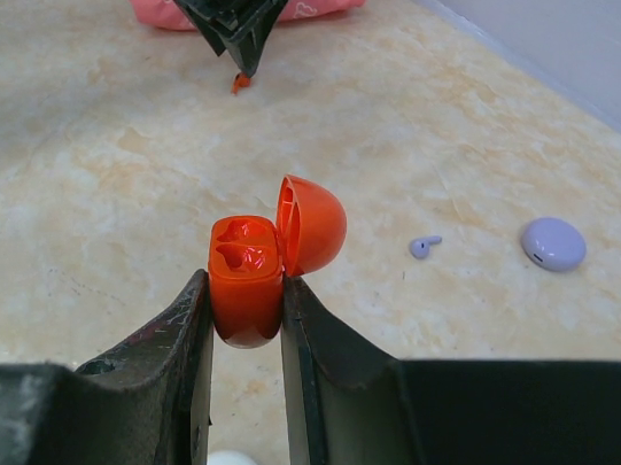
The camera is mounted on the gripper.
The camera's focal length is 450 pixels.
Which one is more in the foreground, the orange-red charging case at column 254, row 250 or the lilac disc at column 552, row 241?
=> The closer one is the orange-red charging case.
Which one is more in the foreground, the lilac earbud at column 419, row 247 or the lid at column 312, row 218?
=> The closer one is the lid.
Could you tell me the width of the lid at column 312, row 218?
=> Around 2.0cm across.
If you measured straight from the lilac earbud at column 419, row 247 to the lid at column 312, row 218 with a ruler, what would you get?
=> Roughly 28.4cm.
